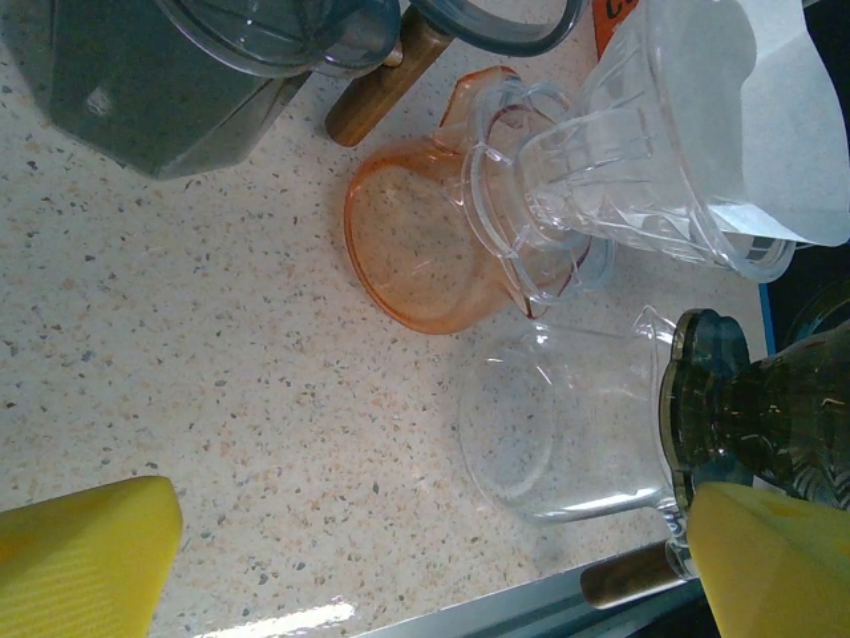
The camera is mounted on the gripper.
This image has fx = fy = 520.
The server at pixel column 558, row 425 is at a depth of 0.347 metres.
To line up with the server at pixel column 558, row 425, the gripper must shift right.
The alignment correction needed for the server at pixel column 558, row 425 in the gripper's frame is 0.085 metres to the right and 0.149 metres down.
